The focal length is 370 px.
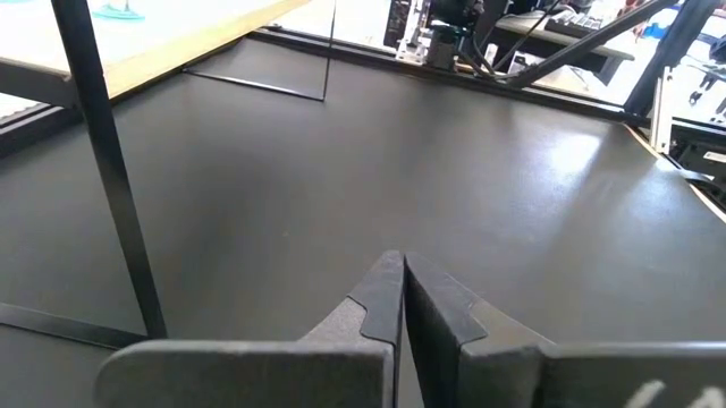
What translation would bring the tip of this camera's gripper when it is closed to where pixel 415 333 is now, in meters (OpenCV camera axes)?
(0.002, 0.011, -0.022)

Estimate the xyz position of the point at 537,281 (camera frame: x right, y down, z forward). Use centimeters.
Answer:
(13.3, 5.7, 28.3)

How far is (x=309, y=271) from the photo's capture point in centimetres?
25.0

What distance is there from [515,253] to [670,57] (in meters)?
0.554

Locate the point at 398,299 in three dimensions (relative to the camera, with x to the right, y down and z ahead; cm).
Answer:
(0.7, 1.9, 7.5)

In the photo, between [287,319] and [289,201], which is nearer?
[287,319]

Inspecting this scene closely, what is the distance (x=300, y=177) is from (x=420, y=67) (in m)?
0.420

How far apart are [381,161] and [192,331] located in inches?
9.84

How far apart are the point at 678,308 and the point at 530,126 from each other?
33.5 cm

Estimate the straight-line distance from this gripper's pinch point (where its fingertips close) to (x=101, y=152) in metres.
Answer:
0.102

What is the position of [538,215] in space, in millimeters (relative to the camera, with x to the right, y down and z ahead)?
(169, 8, 359)

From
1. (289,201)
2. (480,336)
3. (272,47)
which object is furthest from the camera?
(272,47)

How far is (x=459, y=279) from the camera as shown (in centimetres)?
27.0

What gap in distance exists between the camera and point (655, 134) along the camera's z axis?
58.1cm

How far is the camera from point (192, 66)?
50.2cm

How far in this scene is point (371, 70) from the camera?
629mm

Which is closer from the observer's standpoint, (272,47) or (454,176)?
(454,176)

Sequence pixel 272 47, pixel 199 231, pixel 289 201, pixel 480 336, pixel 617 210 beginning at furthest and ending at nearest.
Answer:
pixel 272 47
pixel 617 210
pixel 289 201
pixel 199 231
pixel 480 336

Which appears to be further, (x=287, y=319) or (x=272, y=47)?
(x=272, y=47)

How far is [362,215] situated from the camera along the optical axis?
31.0 centimetres

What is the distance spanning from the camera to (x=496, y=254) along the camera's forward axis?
0.301 m

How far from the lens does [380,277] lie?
85 mm

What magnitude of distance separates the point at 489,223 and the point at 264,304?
21.1 cm

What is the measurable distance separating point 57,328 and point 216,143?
21.5 cm

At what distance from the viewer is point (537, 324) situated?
24.8 centimetres

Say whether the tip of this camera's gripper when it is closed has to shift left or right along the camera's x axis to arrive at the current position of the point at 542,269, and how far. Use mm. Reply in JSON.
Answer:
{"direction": "right", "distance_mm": 133}

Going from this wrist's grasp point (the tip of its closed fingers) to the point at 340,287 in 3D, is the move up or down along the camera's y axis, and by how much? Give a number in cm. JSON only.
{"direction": "down", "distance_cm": 3.4}
